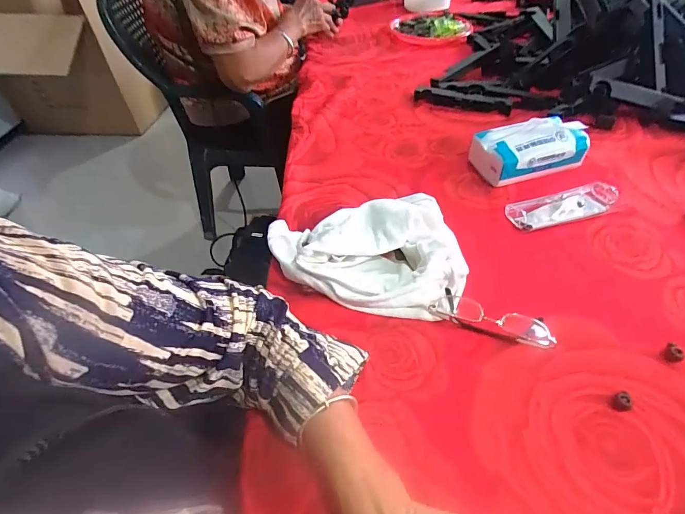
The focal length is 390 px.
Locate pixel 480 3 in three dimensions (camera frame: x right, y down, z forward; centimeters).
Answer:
(44.2, -80.4, 119.2)

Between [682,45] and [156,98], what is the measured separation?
1.67 metres

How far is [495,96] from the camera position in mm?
741

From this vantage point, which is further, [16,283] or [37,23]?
[37,23]

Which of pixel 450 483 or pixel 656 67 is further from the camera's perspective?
pixel 656 67

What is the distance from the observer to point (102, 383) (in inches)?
9.32

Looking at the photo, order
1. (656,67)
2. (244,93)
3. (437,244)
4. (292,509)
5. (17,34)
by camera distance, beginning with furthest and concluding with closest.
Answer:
(17,34) > (244,93) > (656,67) > (437,244) > (292,509)

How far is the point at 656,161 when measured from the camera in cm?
58.4

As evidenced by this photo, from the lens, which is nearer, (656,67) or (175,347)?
(175,347)

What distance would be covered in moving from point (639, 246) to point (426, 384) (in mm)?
335

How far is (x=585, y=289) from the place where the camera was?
43.0 cm

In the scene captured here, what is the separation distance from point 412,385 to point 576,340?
18.2 centimetres

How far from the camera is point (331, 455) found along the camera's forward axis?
288 millimetres

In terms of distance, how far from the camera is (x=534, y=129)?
546 mm

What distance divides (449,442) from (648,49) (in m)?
0.78

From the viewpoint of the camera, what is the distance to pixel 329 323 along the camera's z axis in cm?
43.4

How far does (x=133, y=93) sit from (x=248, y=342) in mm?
1644

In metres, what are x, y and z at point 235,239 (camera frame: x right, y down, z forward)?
(-0.252, -0.041, 0.947)

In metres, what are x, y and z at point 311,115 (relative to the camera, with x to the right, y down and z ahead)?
(-0.059, -0.281, 0.776)

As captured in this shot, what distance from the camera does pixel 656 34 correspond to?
0.64 meters

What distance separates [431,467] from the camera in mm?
329

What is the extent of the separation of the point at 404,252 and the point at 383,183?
17.8cm

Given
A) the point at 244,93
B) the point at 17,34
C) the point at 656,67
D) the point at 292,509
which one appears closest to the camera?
the point at 292,509
